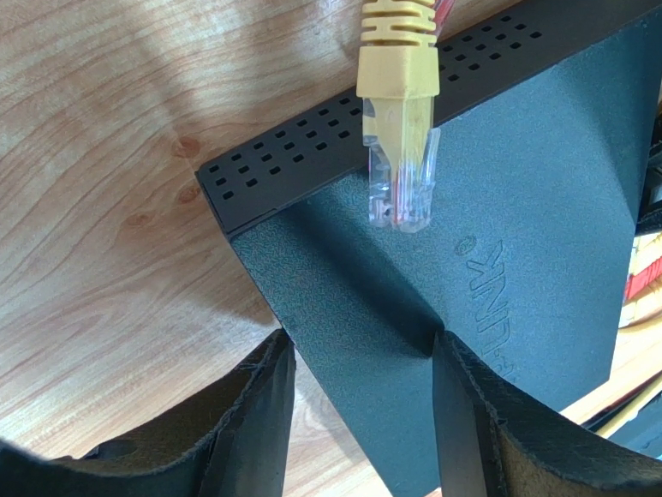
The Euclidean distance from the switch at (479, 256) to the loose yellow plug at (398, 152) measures 50 millimeters.
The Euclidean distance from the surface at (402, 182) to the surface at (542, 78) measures 38 millimeters.
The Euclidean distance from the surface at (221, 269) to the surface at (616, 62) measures 98 millimeters.
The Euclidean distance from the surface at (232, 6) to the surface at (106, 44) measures 22 millimeters.
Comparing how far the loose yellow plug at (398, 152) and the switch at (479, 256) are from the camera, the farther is the switch.
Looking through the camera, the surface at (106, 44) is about 96 millimeters away.
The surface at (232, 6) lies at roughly 101 millimeters from the camera.
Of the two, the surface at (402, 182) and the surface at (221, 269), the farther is the surface at (221, 269).
